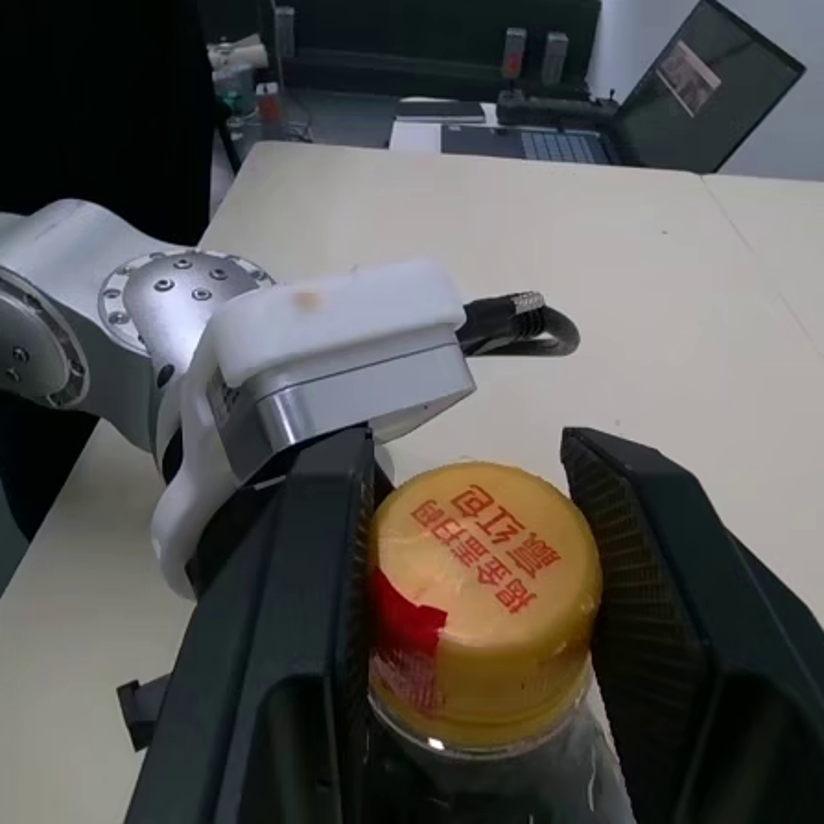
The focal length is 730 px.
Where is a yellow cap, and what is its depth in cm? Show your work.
Position in the image: (483, 552)
Edge pixels: (484, 463), (484, 749)
Apparent size = 749 - 463 = 286 px
Real size ≈ 3.2 cm
Distance from the camera = focal length * real size / apparent size = 730 * 3.2 / 286 = 8.2 cm
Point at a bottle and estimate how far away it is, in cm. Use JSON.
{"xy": [487, 732], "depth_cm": 8.0}
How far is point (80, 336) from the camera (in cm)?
21.3
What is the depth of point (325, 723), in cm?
6.1
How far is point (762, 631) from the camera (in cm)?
6.2
